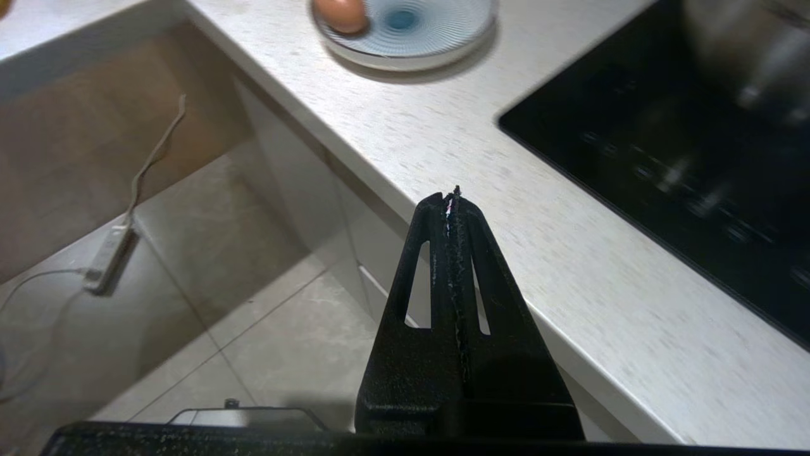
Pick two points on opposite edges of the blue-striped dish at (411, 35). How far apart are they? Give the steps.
Real size ≈ 14.5 cm
Edges: (323, 35), (485, 35)
Size in the image = 485 - 323 = 162 px
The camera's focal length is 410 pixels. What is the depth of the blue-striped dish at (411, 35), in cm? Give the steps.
Distance from the camera = focal length · real size / size in the image = 410 · 14.5 / 162 = 36.7 cm
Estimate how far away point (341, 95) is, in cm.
35.9
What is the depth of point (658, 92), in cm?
33.8
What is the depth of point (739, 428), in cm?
22.0
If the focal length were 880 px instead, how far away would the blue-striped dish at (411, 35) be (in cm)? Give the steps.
Distance from the camera = focal length · real size / size in the image = 880 · 14.5 / 162 = 78.8 cm
